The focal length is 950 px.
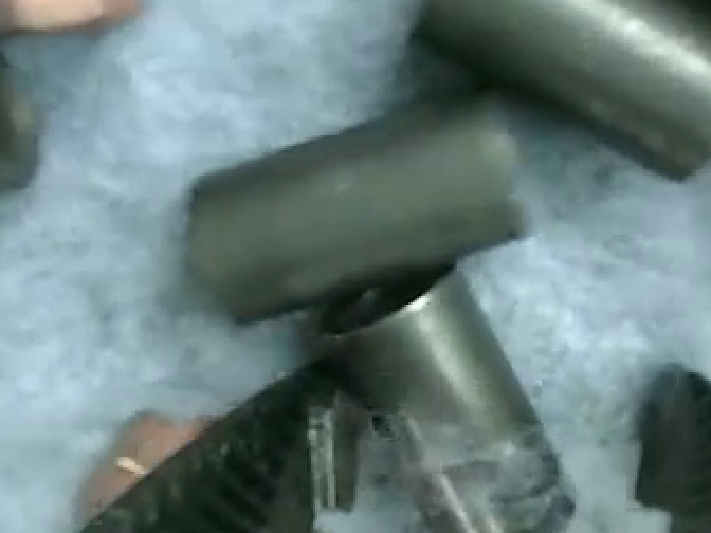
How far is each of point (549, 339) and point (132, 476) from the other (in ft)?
0.164

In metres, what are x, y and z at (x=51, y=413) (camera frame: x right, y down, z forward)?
(-0.038, 0.018, 0.124)

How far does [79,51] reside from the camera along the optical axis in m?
0.109

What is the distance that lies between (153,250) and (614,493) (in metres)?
0.065

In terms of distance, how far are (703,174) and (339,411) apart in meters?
0.050

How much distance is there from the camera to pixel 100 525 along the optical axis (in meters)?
0.094

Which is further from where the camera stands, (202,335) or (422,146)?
(202,335)

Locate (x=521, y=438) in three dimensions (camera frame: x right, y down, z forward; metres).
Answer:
(0.018, 0.019, 0.104)

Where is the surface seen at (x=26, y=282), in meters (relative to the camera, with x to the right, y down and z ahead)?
(-0.039, 0.002, 0.119)

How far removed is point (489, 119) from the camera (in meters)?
0.094

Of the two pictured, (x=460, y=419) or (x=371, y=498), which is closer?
(x=460, y=419)

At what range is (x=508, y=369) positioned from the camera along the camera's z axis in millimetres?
108

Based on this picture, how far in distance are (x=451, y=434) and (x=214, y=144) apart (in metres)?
0.042

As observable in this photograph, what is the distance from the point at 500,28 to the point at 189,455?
0.054 metres

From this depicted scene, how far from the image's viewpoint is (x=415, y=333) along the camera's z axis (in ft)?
0.328

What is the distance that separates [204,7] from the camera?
10.6 centimetres

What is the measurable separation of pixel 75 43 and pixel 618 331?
0.072 m

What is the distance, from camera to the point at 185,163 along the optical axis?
11.2 centimetres

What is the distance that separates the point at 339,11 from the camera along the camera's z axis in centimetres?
10.5

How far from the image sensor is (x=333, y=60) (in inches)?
4.20

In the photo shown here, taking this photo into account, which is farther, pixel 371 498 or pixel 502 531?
pixel 371 498
